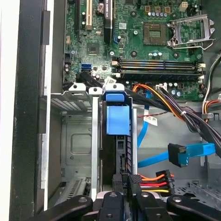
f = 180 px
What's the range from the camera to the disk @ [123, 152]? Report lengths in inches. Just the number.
6.6

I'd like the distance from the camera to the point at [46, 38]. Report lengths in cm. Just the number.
15.9

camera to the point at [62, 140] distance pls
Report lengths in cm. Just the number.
31.2

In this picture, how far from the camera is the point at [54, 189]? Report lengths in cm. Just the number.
25.0

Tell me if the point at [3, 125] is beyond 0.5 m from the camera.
No.

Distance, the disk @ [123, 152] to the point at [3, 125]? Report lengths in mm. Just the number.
248

